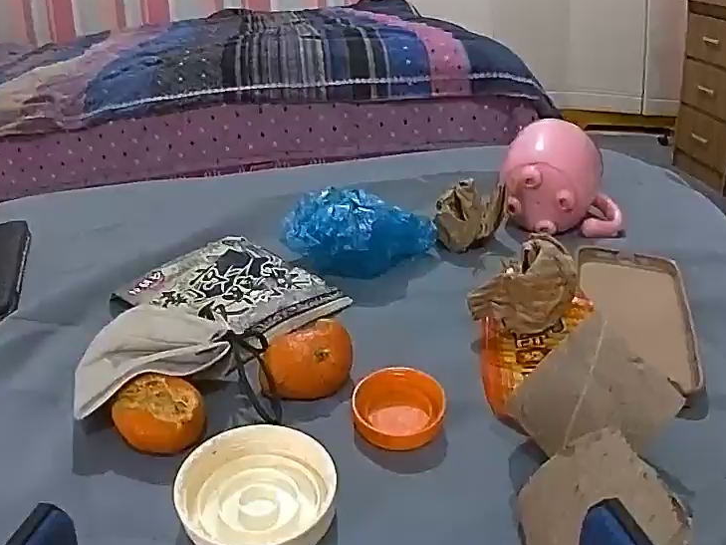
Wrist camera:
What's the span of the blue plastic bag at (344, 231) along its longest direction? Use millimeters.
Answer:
102 mm
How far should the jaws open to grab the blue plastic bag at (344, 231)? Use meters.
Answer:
0.055 m
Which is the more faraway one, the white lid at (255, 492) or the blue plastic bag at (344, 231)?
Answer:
the blue plastic bag
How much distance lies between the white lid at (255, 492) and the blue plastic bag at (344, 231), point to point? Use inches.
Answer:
7.5 in
